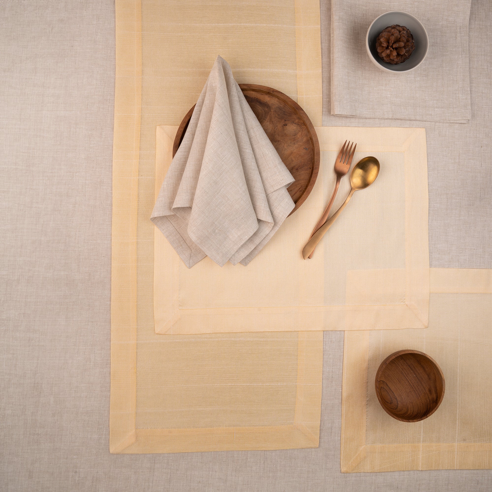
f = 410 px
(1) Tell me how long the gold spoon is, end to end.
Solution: 21.5 cm
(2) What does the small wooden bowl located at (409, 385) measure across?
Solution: 12.1 cm
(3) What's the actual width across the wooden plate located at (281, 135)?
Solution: 23.5 cm
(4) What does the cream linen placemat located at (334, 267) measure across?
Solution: 46.8 cm
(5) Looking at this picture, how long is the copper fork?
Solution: 21.3 cm
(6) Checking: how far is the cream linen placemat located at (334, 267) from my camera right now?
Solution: 72.8 cm
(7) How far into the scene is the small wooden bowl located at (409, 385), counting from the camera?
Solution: 71.7 cm
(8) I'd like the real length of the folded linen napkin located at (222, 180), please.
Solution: 32.1 cm
